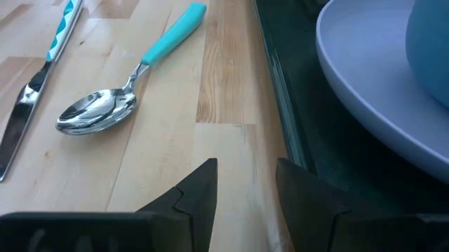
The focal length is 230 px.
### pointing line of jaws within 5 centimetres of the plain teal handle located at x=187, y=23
no

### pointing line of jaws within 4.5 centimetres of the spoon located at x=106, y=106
no

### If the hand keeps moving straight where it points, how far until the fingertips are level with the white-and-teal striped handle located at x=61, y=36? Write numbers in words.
fourteen centimetres

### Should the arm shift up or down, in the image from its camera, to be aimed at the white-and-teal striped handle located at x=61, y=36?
up

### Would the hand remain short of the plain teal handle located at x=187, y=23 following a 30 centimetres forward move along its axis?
no

